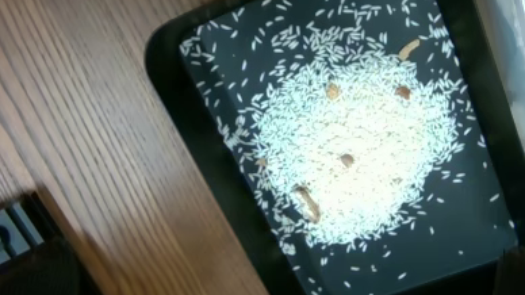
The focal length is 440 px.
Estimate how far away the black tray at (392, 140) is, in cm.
30.5
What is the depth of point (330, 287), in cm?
34.9
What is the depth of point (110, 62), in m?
0.30
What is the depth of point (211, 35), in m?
0.29
